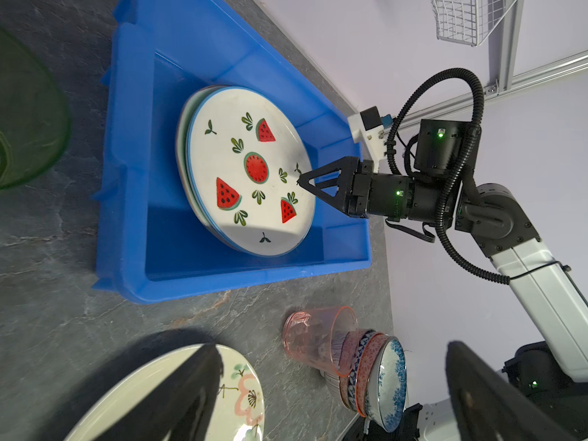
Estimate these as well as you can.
Question: Which side border of the image, left or right, has less space between it and the blue plastic bin at [185, 45]?
Answer: left

Question: Does the blue plastic bin at [185, 45] appear somewhere other than left of the photo's centre?
Answer: no

